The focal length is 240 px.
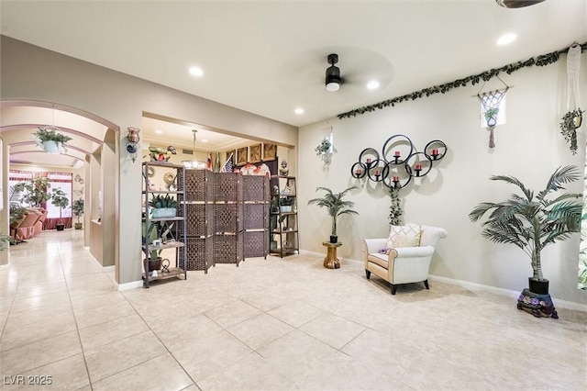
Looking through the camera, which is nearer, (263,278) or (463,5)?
(463,5)

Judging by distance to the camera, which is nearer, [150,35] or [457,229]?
[150,35]

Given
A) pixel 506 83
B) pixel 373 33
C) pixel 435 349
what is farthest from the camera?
pixel 506 83

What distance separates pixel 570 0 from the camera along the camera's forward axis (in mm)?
2338

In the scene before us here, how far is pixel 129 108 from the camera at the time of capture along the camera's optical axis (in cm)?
368

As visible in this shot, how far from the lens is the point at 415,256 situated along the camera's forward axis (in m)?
3.45

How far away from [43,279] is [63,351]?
2916 mm

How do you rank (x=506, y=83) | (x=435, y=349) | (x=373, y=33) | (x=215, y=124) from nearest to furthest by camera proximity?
(x=435, y=349) → (x=373, y=33) → (x=506, y=83) → (x=215, y=124)

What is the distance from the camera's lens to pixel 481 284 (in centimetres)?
363

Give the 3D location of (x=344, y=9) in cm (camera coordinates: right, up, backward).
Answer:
(51, 187, -246)

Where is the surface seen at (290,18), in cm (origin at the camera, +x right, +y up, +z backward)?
(-3, 186, -257)

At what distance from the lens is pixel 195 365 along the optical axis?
196 cm

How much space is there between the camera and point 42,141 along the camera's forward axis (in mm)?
3248

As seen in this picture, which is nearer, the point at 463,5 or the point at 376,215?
the point at 463,5

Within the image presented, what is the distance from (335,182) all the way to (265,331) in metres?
3.74

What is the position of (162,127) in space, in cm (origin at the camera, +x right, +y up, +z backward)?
(-337, 176, -630)

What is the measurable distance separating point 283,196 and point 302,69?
319 centimetres

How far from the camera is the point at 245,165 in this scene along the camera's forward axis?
8.45 meters

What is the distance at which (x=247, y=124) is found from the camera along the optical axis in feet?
17.1

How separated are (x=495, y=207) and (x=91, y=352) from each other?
4903 millimetres

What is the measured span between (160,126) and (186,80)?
296 cm

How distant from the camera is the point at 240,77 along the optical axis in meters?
3.78

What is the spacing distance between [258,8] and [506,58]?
330 cm
